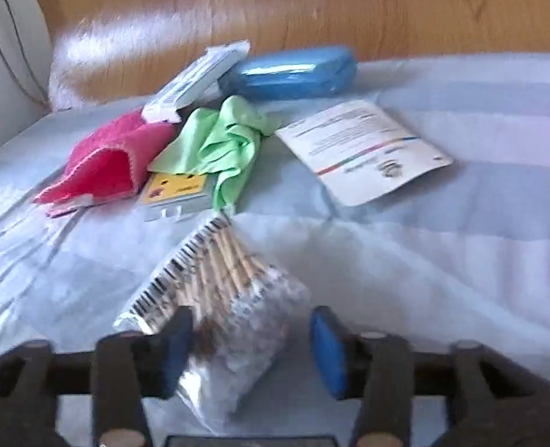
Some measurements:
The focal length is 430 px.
1. Is the white packet located at column 197, row 80 or the small yellow box located at column 178, row 191 the nearer one? Answer in a sentence.
Comparing the white packet located at column 197, row 80 with the small yellow box located at column 178, row 191, the nearer to the camera is the small yellow box.
2. By what amount is the pink cloth located at column 108, row 160 deeper than point column 417, row 301? Answer in a sentence.
The depth offset of the pink cloth located at column 108, row 160 relative to point column 417, row 301 is 13.1 centimetres.
3. closer to camera: the blue case located at column 295, row 71 or the bed sheet located at column 435, row 259? Answer in a sentence.
Out of the blue case located at column 295, row 71 and the bed sheet located at column 435, row 259, closest to the camera is the bed sheet.
4. Length of the straight line joining the white packet located at column 197, row 80 and point column 543, row 44? Answer in a sentence.
Measured point to point, the white packet located at column 197, row 80 and point column 543, row 44 are 30.3 centimetres apart.
5. Please report the distance between the lens and point column 192, row 76. Answer in a sentence.
In camera coordinates, point column 192, row 76 has a depth of 35.6 centimetres.
6. Depth reading at the green cloth located at column 225, row 142? Answer in a sentence.
From where the picture was taken, the green cloth located at column 225, row 142 is about 26.2 centimetres away.
7. Depth of the printed card located at column 366, row 150 from the viewer? Answer in a sentence.
Measured from the camera, the printed card located at column 366, row 150 is 24.4 centimetres away.
8. What depth does the camera see point column 543, row 44 at? Answer in a sentence.
The camera is separated from point column 543, row 44 by 29.9 centimetres.
